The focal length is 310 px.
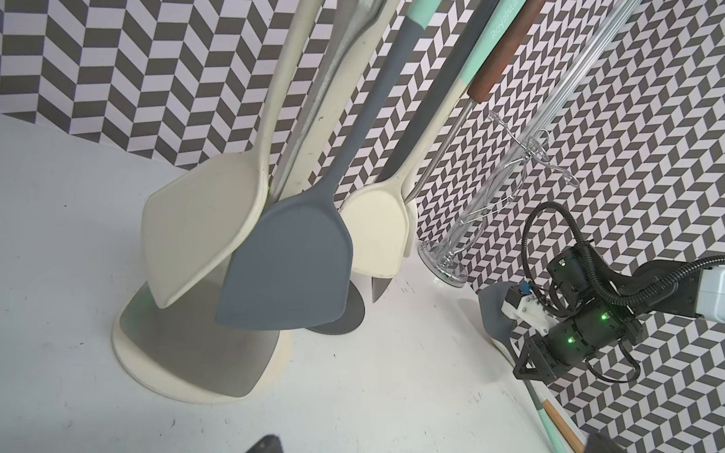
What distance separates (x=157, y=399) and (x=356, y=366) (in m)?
0.192

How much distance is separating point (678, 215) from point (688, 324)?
0.659 feet

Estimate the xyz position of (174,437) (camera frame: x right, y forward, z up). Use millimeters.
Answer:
(-134, 237, -144)

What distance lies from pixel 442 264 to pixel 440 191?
0.179 m

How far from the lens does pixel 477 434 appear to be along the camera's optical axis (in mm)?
373

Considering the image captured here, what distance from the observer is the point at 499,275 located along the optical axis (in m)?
0.784

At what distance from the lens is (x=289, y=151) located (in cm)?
20.5

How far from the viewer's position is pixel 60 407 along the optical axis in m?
0.227

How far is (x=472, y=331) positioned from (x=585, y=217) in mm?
373

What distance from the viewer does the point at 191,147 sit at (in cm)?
50.6

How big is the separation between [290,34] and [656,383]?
0.779 meters

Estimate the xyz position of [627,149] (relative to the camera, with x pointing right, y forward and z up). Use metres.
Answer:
(0.581, 0.610, 0.163)

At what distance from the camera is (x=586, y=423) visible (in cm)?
56.2

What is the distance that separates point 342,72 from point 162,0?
0.327 m

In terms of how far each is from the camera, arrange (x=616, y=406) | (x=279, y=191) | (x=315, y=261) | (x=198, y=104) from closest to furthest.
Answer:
(x=279, y=191)
(x=315, y=261)
(x=198, y=104)
(x=616, y=406)

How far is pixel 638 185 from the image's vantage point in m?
0.580

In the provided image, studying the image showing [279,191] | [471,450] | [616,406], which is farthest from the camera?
[616,406]

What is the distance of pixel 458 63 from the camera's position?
0.977 ft

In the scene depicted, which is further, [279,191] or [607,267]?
[607,267]

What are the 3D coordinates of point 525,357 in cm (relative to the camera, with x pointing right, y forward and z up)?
(26.3, 44.4, -19.8)

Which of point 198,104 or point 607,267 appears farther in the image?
point 198,104

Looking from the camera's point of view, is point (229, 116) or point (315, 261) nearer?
point (315, 261)

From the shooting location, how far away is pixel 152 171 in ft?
1.551
